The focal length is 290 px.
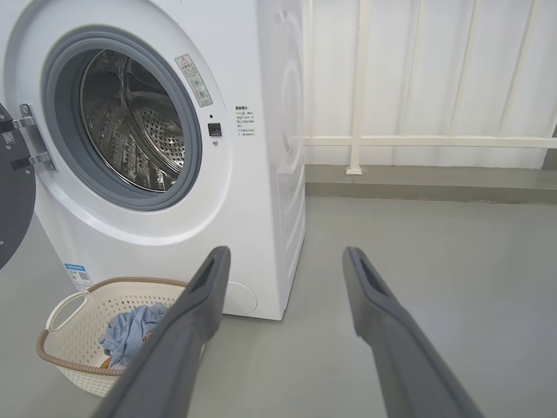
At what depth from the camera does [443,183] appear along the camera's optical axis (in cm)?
119.3

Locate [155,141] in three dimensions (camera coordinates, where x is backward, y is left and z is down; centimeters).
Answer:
(-75.4, 32.7, -17.9)

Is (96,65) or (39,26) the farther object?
(96,65)

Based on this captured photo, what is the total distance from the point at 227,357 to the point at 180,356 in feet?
2.016

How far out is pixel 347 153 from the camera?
1.368 m

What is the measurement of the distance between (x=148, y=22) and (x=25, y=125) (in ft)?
1.091

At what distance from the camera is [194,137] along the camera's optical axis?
0.490 meters

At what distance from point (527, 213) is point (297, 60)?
1025 millimetres

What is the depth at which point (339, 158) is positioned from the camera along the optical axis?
4.532 ft

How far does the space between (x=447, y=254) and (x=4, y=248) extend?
42.70 inches

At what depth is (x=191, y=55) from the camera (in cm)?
42.8

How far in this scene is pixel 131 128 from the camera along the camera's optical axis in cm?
70.7

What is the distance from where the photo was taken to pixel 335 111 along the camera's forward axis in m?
1.267

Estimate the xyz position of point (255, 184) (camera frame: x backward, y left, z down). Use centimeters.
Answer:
(-49.3, 4.1, -4.2)

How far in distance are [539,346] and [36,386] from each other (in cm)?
103.2

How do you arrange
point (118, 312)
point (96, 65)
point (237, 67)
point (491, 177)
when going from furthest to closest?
point (491, 177), point (118, 312), point (96, 65), point (237, 67)

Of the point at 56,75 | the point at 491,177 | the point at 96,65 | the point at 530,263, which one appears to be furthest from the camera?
the point at 491,177

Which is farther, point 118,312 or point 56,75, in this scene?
point 118,312

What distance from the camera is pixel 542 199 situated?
43.15 inches

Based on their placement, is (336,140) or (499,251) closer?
(499,251)

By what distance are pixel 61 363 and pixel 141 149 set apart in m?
0.478

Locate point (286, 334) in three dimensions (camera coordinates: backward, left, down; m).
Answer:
(-0.644, -0.017, 0.279)

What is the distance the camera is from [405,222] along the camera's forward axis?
1047mm
